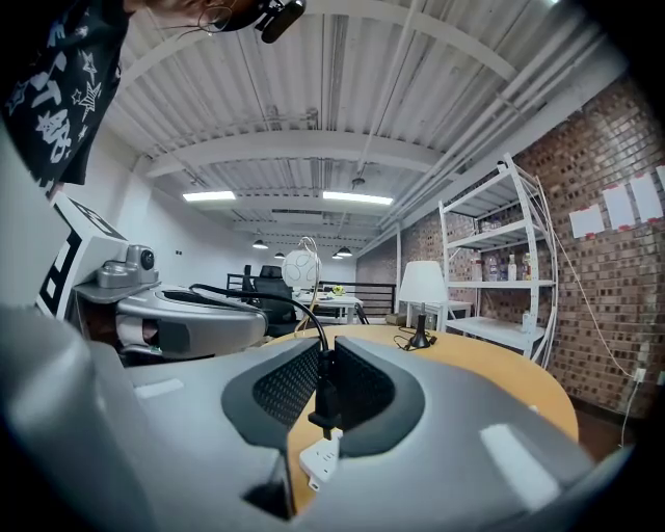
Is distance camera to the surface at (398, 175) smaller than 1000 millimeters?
No

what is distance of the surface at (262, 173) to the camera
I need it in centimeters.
235.6 centimeters.

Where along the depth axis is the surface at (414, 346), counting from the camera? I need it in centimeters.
I'd say 53.9 centimeters.

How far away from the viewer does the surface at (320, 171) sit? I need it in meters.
I'd say 2.372 meters.

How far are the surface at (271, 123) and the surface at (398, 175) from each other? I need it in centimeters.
Just about 198.3 centimeters.

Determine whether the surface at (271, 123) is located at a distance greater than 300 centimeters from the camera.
No

